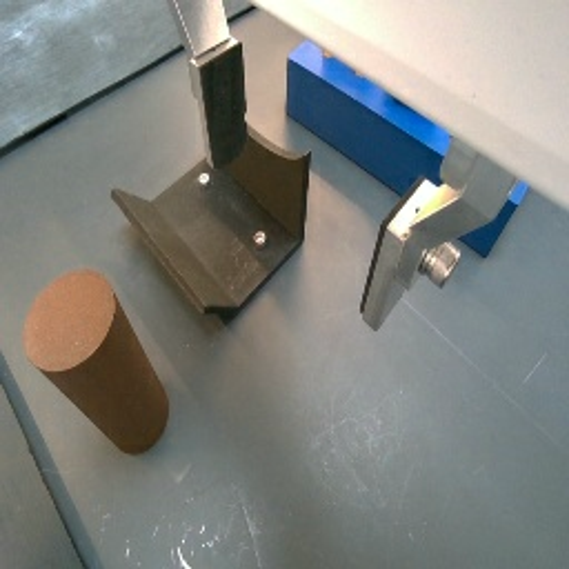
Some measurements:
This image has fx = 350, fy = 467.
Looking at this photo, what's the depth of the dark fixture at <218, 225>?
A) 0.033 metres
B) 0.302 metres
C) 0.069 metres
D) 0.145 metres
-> B
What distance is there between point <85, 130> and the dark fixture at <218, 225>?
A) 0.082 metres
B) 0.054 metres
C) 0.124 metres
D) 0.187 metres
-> D
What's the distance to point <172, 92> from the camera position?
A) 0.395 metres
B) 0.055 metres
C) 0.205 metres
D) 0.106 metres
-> A
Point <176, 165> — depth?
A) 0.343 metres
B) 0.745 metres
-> A
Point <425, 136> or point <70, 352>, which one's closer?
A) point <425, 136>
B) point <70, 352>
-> B
